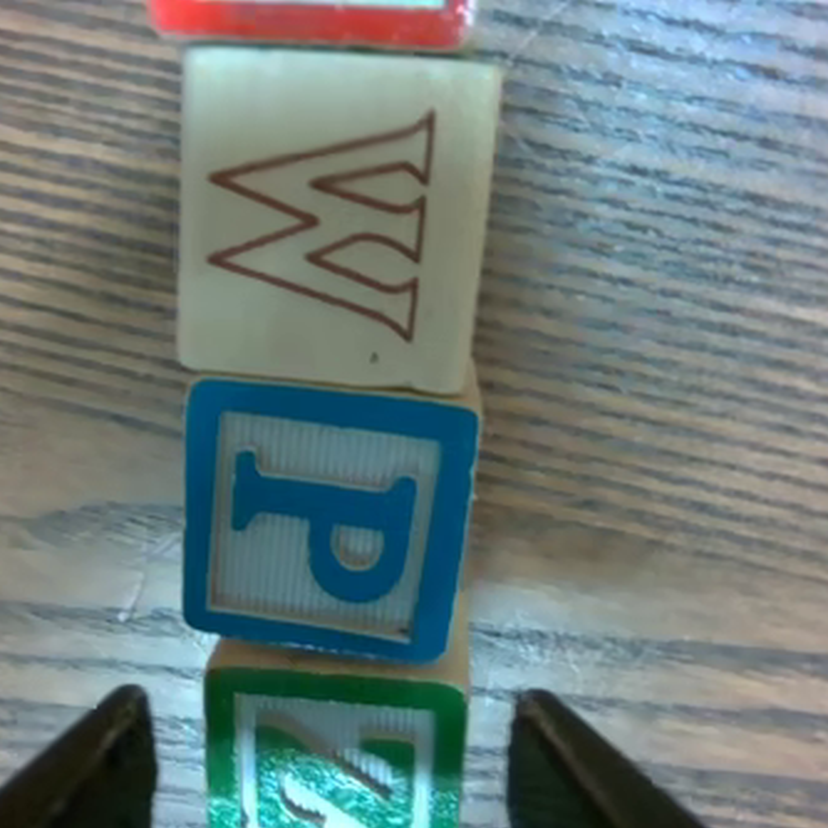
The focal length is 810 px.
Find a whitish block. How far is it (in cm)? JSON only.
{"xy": [338, 159], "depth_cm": 7.4}
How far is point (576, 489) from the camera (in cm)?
11.1
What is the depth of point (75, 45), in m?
0.103
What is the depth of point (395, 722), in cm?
9.1
